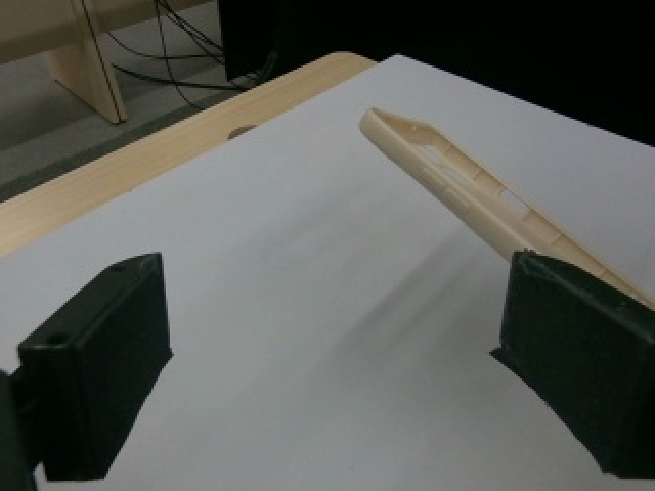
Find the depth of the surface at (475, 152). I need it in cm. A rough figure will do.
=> 44 cm
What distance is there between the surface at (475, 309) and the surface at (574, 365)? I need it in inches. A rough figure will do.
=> 10 in
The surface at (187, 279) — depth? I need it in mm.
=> 321 mm
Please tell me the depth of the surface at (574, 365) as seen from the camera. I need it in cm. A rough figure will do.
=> 8 cm
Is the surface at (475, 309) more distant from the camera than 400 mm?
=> No
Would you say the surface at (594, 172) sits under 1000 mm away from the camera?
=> Yes
